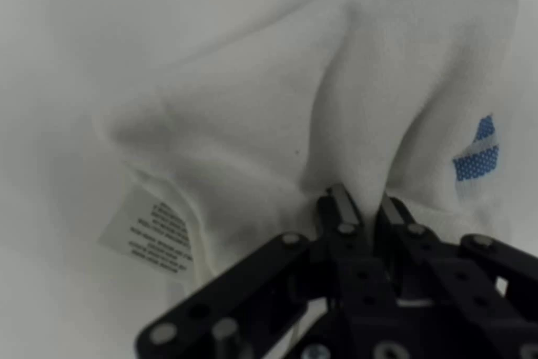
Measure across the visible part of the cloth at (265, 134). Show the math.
Physical size ≈ 14.4 cm
Edges: (121, 158), (484, 98)
Size in pixels = √((484 − 121)² + (158 − 98)²) = 368 px
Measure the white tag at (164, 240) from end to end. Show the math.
Physical size ≈ 3.9 cm
Edges: (116, 213), (191, 256)
Size in pixels = √((191 − 116)² + (256 − 213)²) = 86 px
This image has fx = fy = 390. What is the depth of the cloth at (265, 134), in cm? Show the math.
Depth = focal length × physical size / size in pixels = 390 × 14.4 / 368 = 15.3 cm
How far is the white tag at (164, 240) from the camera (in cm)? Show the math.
Depth = focal length × physical size / size in pixels = 390 × 3.9 / 86 = 17.7 cm
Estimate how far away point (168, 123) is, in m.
0.148
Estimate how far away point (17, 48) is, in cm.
14.9
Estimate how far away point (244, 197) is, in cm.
15.8
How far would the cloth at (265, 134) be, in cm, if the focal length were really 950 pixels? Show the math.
Depth = focal length × physical size / size in pixels = 950 × 14.4 / 368 = 37.2 cm
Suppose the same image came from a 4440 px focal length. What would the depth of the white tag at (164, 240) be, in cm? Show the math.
Depth = focal length × physical size / size in pixels = 4440 × 3.9 / 86 = 201.3 cm
